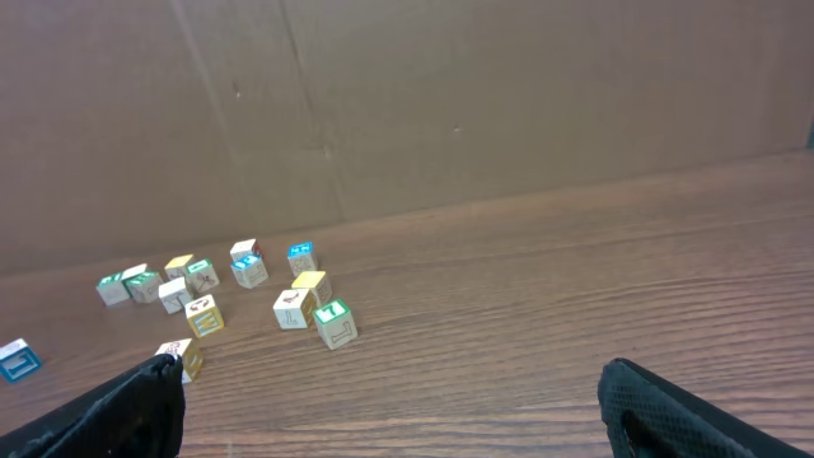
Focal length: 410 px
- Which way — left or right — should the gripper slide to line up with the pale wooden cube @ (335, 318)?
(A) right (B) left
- B
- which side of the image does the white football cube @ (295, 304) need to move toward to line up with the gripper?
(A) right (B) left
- A
